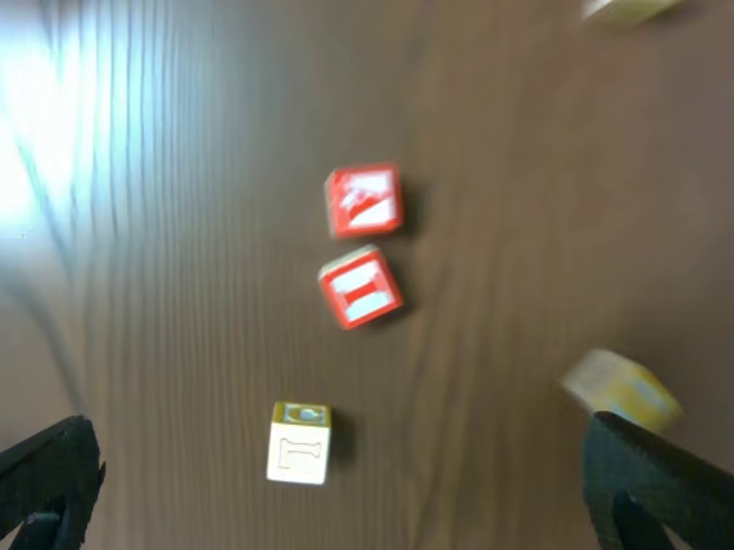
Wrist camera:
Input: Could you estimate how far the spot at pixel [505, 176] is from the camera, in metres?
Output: Its depth is about 0.27 metres.
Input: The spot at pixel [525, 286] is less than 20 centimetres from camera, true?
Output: No.
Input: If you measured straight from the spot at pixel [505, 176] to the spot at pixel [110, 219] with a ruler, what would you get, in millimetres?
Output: Around 210 millimetres.
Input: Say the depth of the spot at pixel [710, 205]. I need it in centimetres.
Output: Looks like 28 centimetres.
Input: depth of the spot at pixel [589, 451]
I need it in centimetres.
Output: Approximately 9 centimetres.
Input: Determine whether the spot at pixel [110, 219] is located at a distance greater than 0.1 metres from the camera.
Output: Yes.
